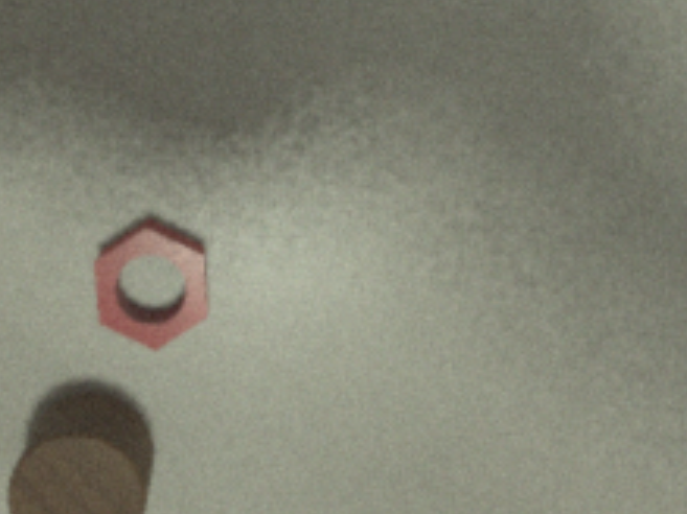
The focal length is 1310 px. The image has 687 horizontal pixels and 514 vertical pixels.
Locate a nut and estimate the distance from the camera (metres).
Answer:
(136, 318), 0.310 metres

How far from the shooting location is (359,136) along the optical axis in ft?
1.038

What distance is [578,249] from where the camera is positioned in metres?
0.326

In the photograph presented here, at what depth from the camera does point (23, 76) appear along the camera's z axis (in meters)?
0.307

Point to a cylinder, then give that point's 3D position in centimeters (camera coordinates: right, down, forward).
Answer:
(83, 477), at (-5.9, 5.0, 29.1)

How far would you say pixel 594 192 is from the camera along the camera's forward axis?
12.74 inches

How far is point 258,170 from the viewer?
316mm
